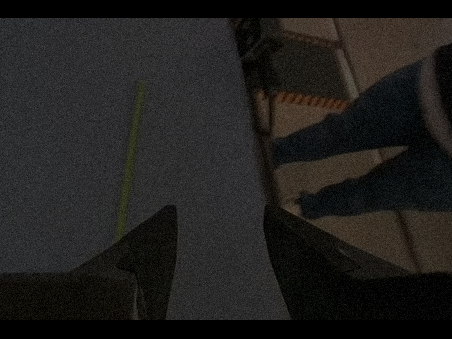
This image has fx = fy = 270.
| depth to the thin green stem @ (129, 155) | 22.2 cm |
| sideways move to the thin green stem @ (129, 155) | 6.5 cm left |
